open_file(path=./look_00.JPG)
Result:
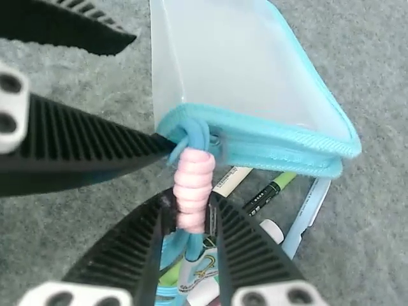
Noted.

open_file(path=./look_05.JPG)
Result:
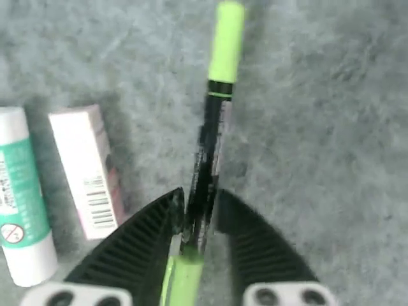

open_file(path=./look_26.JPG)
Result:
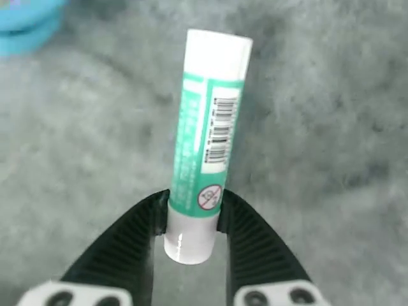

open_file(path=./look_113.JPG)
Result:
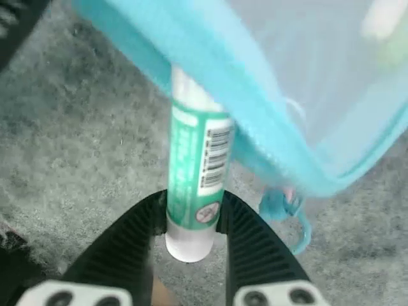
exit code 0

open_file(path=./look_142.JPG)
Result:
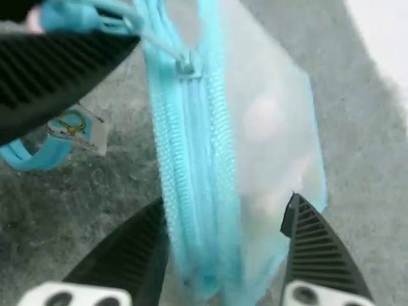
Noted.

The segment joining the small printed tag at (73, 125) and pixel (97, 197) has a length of 7.3 cm.
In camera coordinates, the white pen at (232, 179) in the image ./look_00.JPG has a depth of 22.2 cm.
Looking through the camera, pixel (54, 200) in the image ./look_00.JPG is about 20.4 cm away.
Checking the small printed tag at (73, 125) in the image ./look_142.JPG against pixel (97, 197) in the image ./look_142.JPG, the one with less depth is the small printed tag at (73, 125) in the image ./look_142.JPG.
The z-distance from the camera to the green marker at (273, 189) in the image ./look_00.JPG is 22.9 cm.
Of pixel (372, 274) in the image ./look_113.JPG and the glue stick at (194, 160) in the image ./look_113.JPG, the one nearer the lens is the glue stick at (194, 160) in the image ./look_113.JPG.
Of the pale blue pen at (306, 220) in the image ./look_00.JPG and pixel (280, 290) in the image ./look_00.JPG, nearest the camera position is pixel (280, 290) in the image ./look_00.JPG.
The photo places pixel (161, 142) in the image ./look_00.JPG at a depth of 11.6 cm.
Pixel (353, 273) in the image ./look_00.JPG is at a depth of 22.8 cm.
